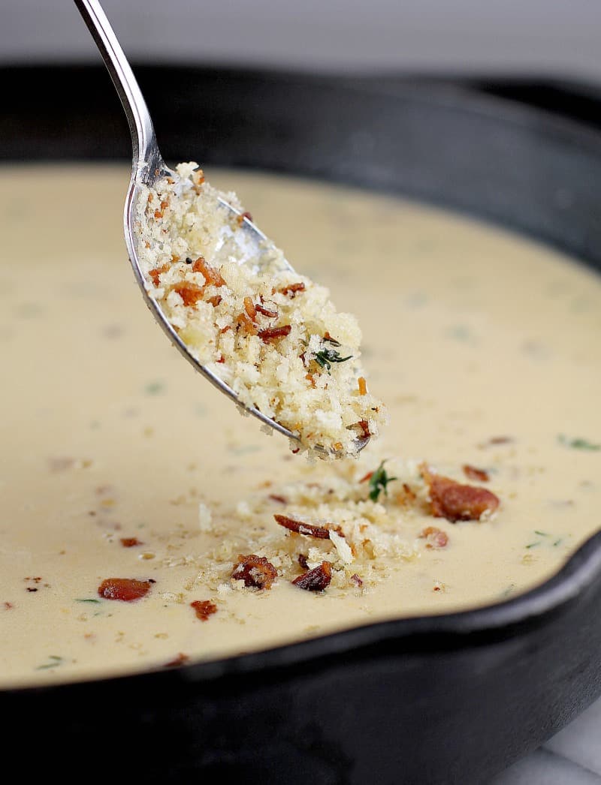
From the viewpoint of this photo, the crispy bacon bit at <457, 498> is 34.1 cm away.
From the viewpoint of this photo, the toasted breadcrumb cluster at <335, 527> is 32.5 cm away.
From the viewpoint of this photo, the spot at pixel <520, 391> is 39.6 cm away.
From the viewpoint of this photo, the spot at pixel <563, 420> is 38.2 cm away.
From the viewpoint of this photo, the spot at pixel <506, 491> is 35.1 cm away.
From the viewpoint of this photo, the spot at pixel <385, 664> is 27.4 cm away.
